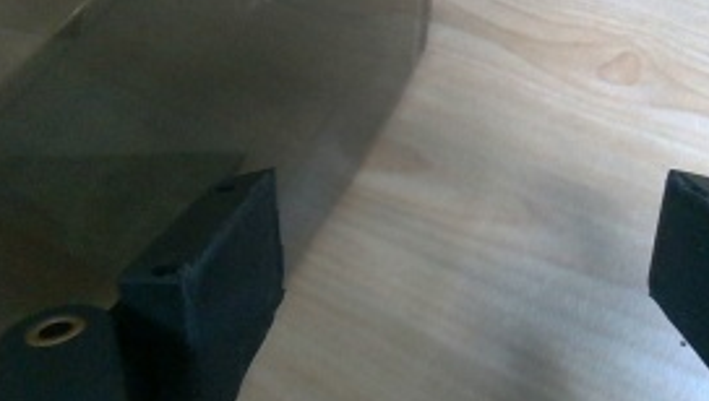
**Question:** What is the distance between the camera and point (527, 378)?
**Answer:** 12.9 cm.

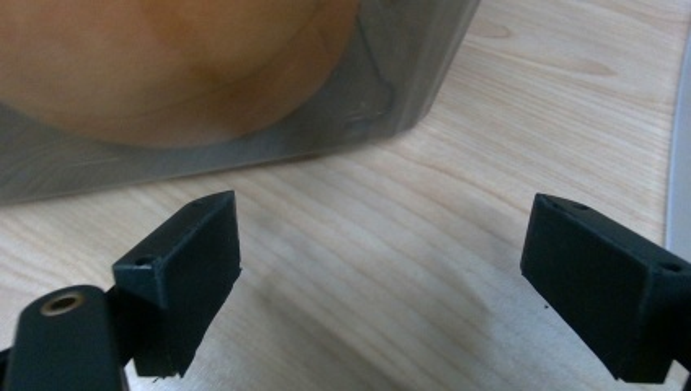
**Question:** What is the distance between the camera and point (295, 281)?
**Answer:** 11.4 cm.

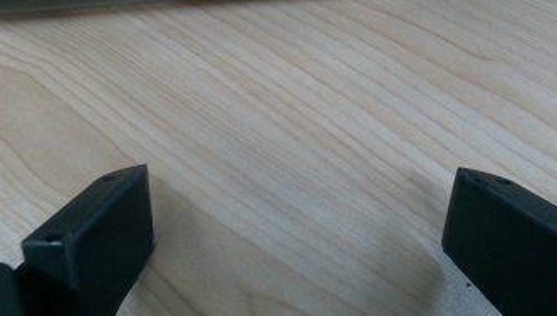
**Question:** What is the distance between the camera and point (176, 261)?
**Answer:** 9.7 cm.

